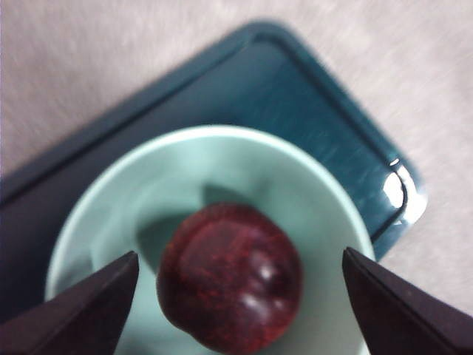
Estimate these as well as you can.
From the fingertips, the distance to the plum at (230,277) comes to 1.1 centimetres.
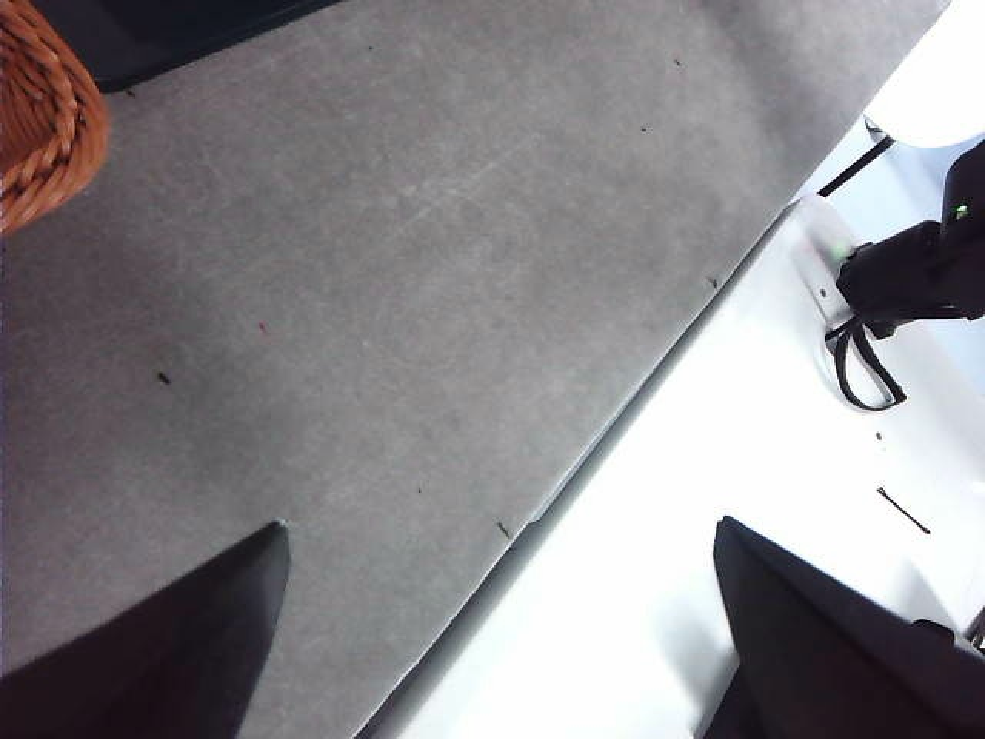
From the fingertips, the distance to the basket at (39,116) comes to 20.8 centimetres.
